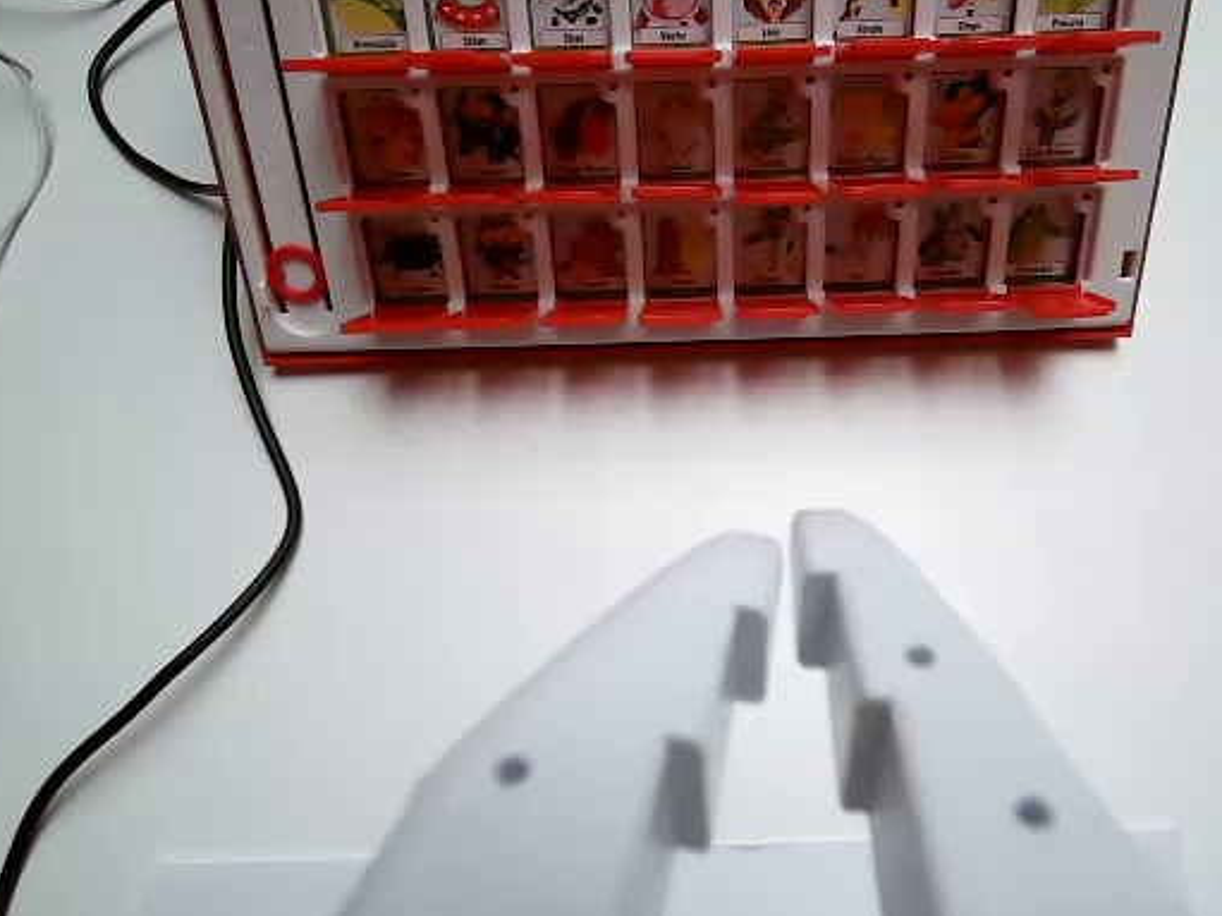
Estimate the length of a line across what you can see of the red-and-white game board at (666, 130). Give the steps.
Physical size ≈ 30.6 cm
Endpoints: (209, 130), (1163, 130)
Size in the image = 1163 - 209 = 954 px
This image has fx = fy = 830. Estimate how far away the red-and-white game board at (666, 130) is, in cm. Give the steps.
Distance from the camera = focal length * physical size / size in the image = 830 * 30.6 / 954 = 26.6 cm
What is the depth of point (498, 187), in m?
0.27
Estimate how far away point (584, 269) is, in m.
0.29
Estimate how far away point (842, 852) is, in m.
0.23
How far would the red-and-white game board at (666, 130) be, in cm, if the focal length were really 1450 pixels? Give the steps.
Distance from the camera = focal length * physical size / size in the image = 1450 * 30.6 / 954 = 46.5 cm
